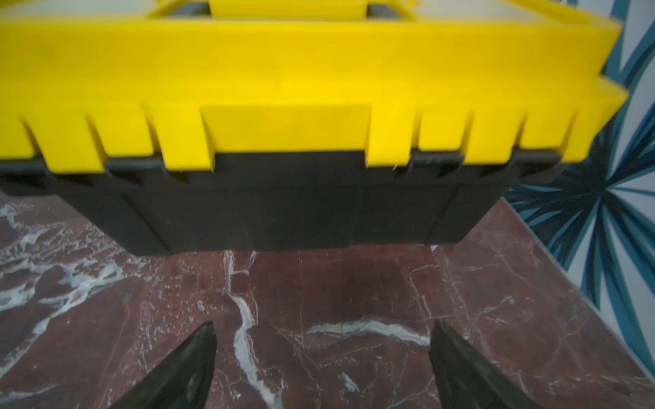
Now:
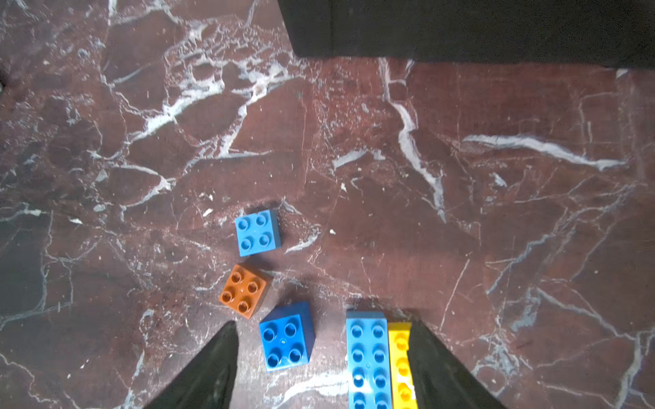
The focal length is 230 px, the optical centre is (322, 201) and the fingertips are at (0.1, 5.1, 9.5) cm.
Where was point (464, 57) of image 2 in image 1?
[295, 247]
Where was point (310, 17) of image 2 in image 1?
[127, 227]
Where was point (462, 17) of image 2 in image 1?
[267, 223]
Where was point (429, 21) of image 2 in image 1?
[244, 225]
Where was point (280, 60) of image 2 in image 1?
[118, 260]
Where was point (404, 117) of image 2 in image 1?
[244, 311]
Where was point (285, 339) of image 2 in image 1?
out of view
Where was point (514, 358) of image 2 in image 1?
out of view
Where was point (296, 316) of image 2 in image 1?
out of view
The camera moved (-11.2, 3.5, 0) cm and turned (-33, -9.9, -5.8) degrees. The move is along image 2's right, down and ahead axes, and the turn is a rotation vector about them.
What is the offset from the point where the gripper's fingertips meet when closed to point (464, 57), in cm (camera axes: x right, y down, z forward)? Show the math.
In image 1: (295, 247)
Lens distortion: small
Without the rotation = (295, 247) rotated by (33, 9.9, 5.8) degrees = (338, 108)
Parallax in x = 338 - 464 = -126 px
Pixels from centre = 338 - 322 = 16 px
Depth = (focal length * move right - pixels from centre * move ahead) / parallax = (230 * (-11.2) - 16 * 0) / (-126) = (-2576 - 0) / (-126) = -2576 / (-126) = 20.4 cm
Right of the camera: about 12.6 cm
Down from the camera: about -11.9 cm
Offset = (right, down, depth) - fingertips = (12.6, -11.9, 20.4) - (0.1, 5.1, 9.5) = (12.5, -17.0, 10.9) cm
Between the fingers? no
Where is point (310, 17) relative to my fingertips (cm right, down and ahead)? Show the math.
In image 1: (127, 227)
Lens distortion: small
Without the rotation = (127, 227) rotated by (33, 9.9, 5.8) degrees = (173, 72)
Parallax in x = 173 - 310 = -137 px
Pixels from centre = 173 - 322 = -149 px
Depth = (focal length * move right - pixels from centre * move ahead) / parallax = (230 * (-11.2) - (-149) * 0) / (-137) = (-2576 - 0) / (-137) = -2576 / (-137) = 18.8 cm
Right of the camera: about -0.9 cm
Down from the camera: about -14.0 cm
Offset = (right, down, depth) - fingertips = (-0.9, -14.0, 18.8) - (0.1, 5.1, 9.5) = (-1.0, -19.1, 9.3) cm
Between the fingers? no
